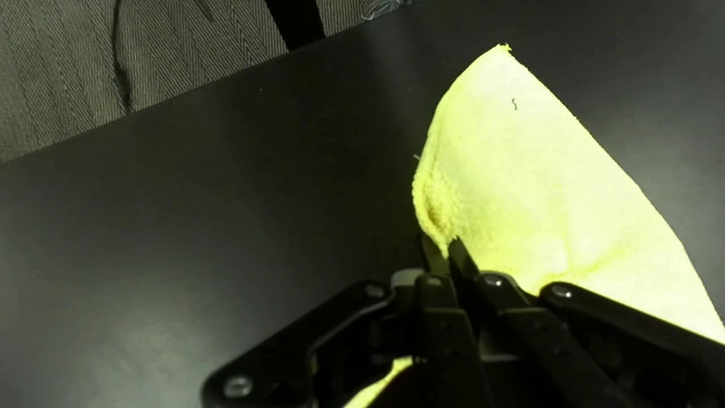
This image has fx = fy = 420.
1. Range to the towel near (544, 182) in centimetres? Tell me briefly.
About 16.4 centimeters.
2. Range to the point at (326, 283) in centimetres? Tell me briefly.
About 33.3 centimeters.
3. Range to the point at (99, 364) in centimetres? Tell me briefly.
About 33.9 centimeters.
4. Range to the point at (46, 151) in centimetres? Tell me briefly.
About 35.7 centimeters.
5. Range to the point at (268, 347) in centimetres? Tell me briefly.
About 9.7 centimeters.
